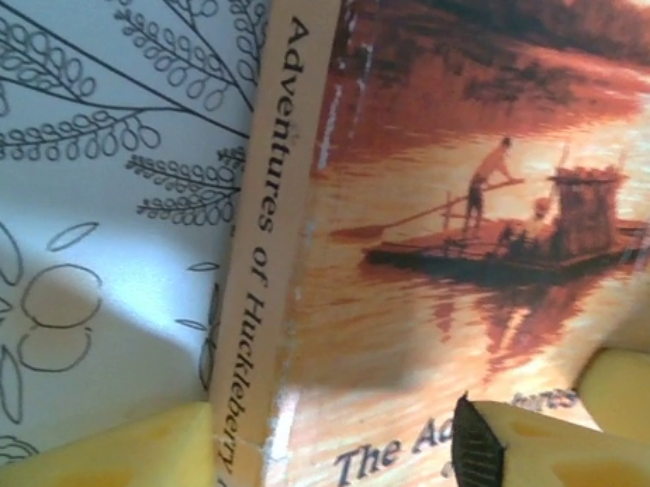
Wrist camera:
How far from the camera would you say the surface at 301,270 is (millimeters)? That's 75 mm.
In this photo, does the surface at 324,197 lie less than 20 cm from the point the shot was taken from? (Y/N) Y.
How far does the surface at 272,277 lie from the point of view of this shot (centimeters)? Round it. It's 8 cm away.
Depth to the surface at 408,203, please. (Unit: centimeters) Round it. I'd estimate 8 cm.
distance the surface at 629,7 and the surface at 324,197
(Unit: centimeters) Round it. About 6 cm.
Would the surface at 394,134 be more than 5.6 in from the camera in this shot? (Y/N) N.
